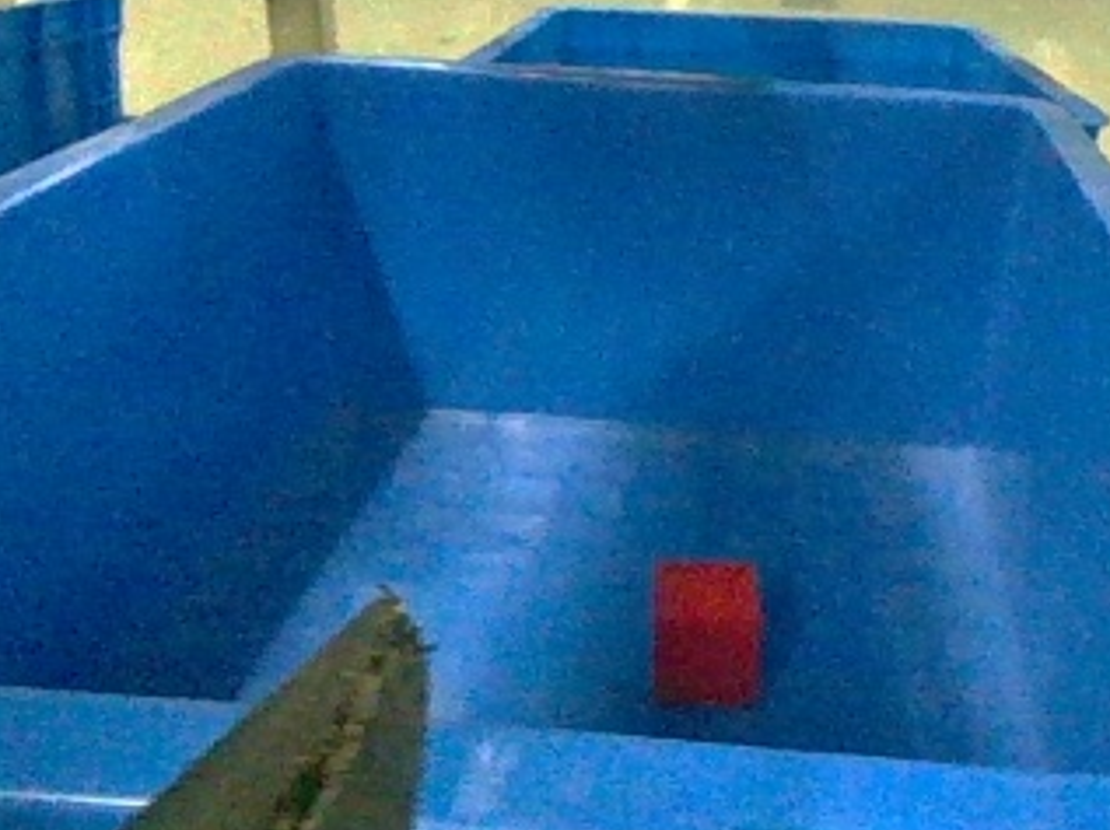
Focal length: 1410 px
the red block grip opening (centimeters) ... 3.5
